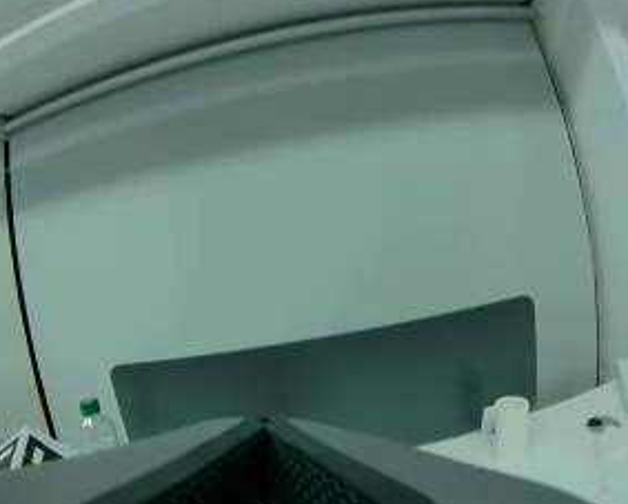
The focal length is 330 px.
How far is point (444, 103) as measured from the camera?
0.834 metres

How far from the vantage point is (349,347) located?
0.555 m

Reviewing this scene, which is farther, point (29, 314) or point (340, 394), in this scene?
point (29, 314)

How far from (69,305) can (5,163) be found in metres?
0.547

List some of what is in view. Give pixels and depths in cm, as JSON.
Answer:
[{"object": "white mug", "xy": [509, 422], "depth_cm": 47.1}]

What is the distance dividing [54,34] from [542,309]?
1.474 meters

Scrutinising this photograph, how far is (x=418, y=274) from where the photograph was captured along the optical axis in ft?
2.712

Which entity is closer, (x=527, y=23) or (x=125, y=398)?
(x=125, y=398)

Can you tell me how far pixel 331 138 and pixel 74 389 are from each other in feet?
3.389

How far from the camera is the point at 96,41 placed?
670 mm

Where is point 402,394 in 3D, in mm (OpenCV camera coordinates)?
(161, 250, 563)

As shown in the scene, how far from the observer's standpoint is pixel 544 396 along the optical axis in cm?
83.0

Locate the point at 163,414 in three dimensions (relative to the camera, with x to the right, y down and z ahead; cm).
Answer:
(-27.3, 30.0, 53.9)

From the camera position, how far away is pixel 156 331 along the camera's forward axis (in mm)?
815

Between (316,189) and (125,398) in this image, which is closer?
(125,398)

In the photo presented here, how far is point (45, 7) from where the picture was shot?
634mm

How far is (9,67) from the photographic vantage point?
61.6 centimetres

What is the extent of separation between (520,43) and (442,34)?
25.2 centimetres
